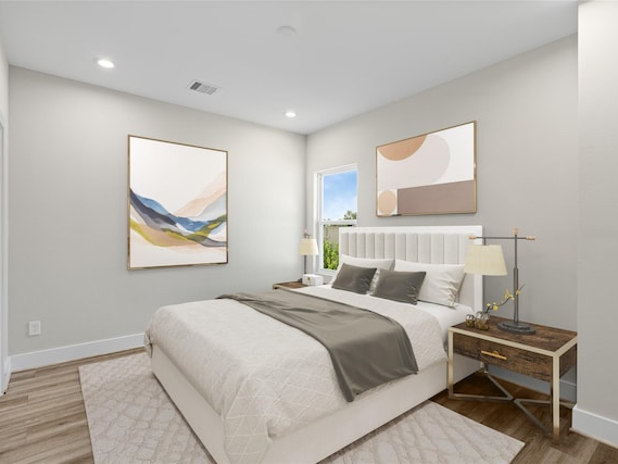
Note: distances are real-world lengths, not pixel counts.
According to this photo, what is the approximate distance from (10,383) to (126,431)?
1.57m

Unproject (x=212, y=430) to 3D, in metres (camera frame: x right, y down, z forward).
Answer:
(-0.55, 1.13, 1.92)

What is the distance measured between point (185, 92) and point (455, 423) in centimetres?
395

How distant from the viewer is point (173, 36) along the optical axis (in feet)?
8.74

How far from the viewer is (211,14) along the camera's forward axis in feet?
7.87

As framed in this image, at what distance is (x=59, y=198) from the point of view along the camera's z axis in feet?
11.1

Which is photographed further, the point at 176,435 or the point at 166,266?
the point at 166,266

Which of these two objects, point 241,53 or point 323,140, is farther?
point 323,140

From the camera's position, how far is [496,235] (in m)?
3.09

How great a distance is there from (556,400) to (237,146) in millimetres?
4169

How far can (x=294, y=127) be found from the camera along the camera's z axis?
4961mm

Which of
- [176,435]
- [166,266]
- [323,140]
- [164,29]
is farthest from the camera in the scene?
[323,140]

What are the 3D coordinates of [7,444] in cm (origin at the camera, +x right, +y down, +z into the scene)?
(-187, 132, 210)

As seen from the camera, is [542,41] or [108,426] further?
[542,41]

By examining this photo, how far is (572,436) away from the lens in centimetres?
219

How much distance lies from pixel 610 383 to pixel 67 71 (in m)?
5.00

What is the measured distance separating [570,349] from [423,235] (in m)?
1.53

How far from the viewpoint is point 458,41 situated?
272 cm

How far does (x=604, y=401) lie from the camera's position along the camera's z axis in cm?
216

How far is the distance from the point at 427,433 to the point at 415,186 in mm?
2400

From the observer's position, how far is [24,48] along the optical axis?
284cm

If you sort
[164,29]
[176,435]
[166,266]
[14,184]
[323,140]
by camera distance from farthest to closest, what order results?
[323,140] > [166,266] > [14,184] > [164,29] > [176,435]

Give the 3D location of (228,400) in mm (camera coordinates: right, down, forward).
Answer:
(-396, 830, 1672)
